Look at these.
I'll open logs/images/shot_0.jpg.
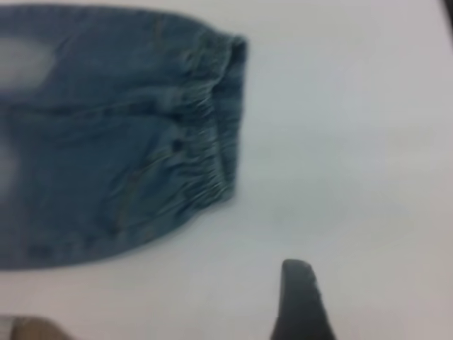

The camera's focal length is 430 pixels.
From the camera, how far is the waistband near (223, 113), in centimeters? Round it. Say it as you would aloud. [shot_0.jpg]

Forty-eight centimetres.

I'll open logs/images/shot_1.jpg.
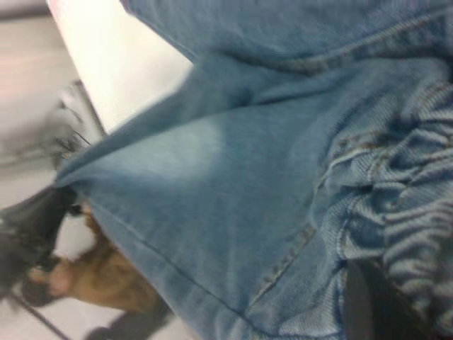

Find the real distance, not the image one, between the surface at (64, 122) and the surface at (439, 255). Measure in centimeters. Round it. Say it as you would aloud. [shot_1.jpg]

Two hundred twenty-one centimetres.

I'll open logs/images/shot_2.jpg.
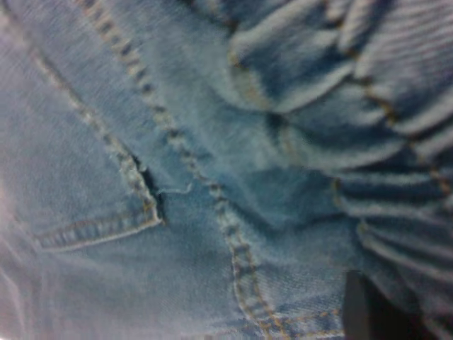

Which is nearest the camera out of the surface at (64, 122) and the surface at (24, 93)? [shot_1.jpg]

The surface at (24, 93).

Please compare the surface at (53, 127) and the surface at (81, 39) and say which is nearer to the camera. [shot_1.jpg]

The surface at (81, 39).

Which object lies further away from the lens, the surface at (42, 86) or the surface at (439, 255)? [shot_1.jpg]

The surface at (42, 86).

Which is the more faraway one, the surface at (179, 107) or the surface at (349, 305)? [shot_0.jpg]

The surface at (179, 107).

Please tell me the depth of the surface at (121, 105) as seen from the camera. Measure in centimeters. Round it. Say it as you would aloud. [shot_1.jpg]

Sixty-nine centimetres.

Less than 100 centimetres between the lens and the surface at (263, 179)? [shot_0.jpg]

Yes.

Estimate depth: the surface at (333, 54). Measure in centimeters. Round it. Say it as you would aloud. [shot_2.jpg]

Eleven centimetres.

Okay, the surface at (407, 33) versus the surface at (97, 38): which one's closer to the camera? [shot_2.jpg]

The surface at (407, 33).

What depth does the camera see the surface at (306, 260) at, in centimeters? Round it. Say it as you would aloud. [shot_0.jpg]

Forty centimetres.

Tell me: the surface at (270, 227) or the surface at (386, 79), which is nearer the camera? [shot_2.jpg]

The surface at (386, 79).

